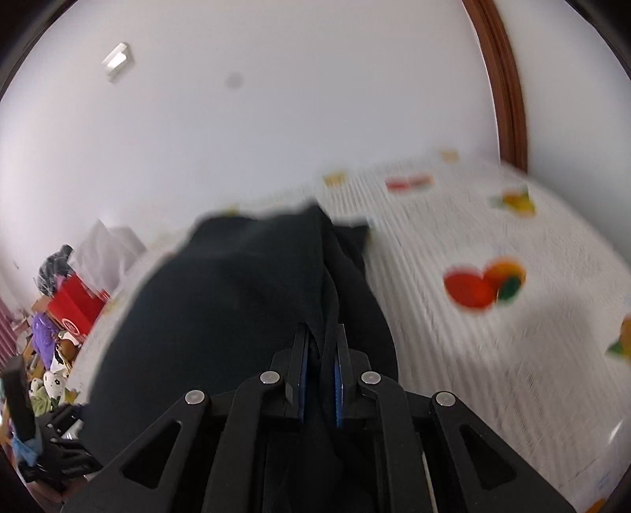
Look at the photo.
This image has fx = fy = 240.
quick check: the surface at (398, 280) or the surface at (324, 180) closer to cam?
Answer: the surface at (398, 280)
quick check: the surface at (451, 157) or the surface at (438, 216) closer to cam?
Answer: the surface at (438, 216)
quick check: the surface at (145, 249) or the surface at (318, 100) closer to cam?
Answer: the surface at (318, 100)
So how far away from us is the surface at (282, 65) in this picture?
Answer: approx. 333 millimeters
